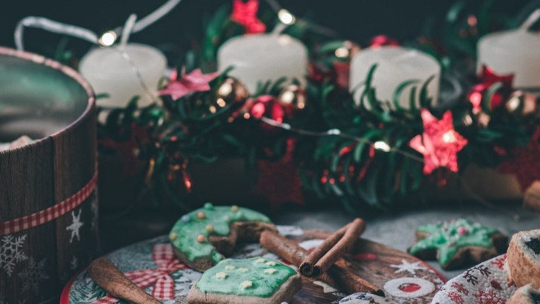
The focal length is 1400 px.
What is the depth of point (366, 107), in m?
0.86
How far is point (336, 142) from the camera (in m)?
0.84
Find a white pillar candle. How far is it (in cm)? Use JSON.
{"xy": [394, 73], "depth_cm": 85.3}
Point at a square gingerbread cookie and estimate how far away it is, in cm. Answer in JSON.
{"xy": [243, 287], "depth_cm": 70.6}
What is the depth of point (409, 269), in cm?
75.9
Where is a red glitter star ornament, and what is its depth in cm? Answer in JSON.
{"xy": [280, 180], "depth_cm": 85.1}
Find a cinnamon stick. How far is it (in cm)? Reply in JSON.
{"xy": [329, 277], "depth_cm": 74.2}
